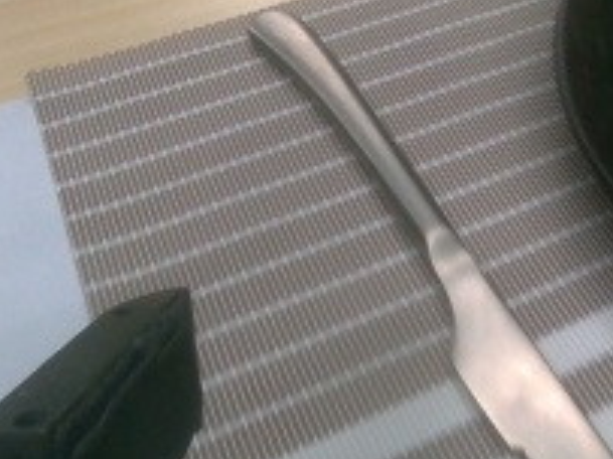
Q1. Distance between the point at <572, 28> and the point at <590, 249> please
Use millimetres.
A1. Approximately 67 mm.

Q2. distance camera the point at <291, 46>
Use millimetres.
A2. Roughly 222 mm.

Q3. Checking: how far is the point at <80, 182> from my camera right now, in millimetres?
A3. The camera is 202 mm from the point at <80, 182>.

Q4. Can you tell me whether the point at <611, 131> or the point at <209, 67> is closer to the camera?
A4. Closer: the point at <611, 131>

